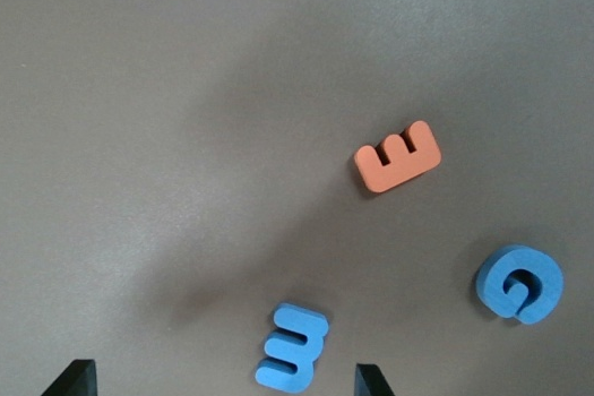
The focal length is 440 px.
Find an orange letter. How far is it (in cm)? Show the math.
Pixel: (406, 162)
Opposite edges: (361, 175), (434, 140)
Size in pixels = √((434 − 361)² + (175 − 140)²) = 81 px
Real size ≈ 3.3 cm
Depth = focal length × real size / size in pixels = 440 × 3.3 / 81 = 17.9 cm
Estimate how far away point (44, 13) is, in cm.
18.8
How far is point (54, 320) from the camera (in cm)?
20.1
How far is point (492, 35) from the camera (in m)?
0.182
